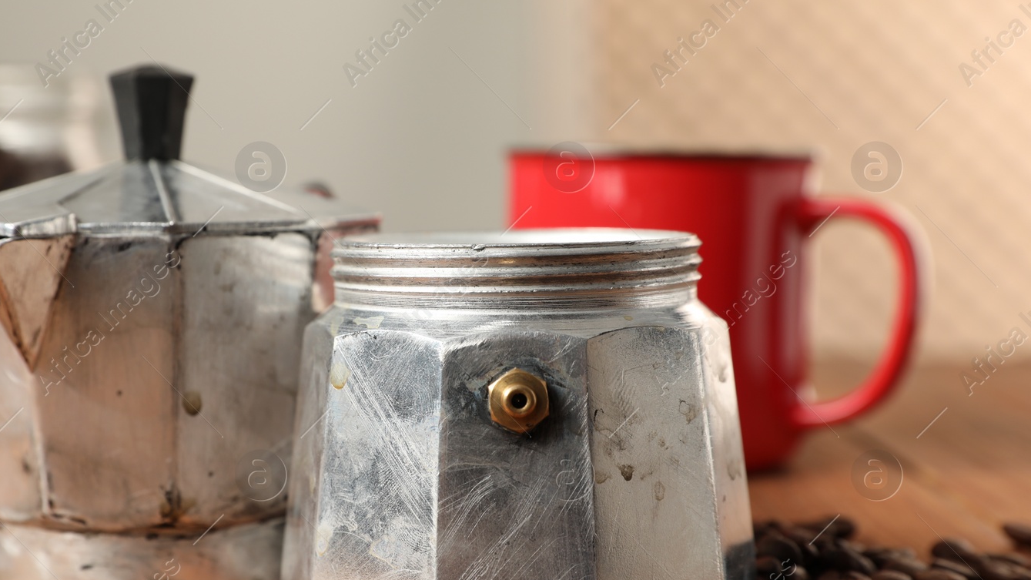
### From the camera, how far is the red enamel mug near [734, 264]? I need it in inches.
I'd say 18.5 inches.

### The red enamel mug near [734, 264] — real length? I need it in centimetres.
About 12.0 centimetres.

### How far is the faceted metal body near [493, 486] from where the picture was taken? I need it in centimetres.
It's roughly 33.7 centimetres from the lens.

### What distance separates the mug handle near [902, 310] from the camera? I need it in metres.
Looks like 0.473 metres.

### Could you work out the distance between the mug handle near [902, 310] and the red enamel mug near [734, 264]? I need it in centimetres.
Straight line: 4.7 centimetres.

